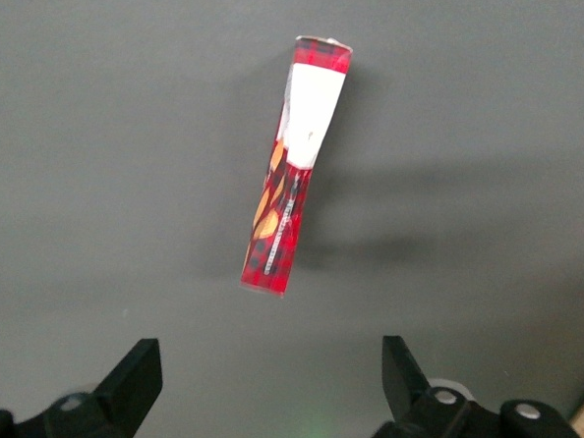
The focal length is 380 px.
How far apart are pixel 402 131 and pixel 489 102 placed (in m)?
0.088

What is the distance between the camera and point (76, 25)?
0.367m

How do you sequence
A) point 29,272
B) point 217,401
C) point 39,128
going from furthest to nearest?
point 217,401, point 29,272, point 39,128

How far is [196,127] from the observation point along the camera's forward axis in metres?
0.394

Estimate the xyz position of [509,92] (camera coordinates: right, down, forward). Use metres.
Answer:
(0.214, -0.124, 0.369)

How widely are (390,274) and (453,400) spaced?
1.139 feet

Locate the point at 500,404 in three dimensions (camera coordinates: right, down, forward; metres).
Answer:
(0.275, 0.244, 0.494)

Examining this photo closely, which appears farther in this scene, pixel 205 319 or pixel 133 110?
pixel 205 319

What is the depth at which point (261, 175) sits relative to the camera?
1.338 ft

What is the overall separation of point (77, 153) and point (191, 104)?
13.8 centimetres

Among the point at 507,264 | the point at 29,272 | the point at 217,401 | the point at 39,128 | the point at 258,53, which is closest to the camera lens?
the point at 258,53

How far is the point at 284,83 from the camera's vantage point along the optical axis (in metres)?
0.376

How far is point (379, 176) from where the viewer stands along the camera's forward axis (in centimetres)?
40.3

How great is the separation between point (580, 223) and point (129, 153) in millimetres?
494

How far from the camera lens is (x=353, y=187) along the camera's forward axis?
0.408 metres

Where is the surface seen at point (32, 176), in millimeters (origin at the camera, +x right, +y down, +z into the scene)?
(-285, -47, 420)

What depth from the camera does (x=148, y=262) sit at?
0.449 meters

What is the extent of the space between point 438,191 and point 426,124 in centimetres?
7.4

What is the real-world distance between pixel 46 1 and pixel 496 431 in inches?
18.41

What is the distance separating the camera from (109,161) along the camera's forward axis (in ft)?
1.346

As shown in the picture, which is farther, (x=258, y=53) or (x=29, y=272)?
(x=29, y=272)

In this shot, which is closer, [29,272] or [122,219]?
[122,219]

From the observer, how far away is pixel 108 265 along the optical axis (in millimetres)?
453
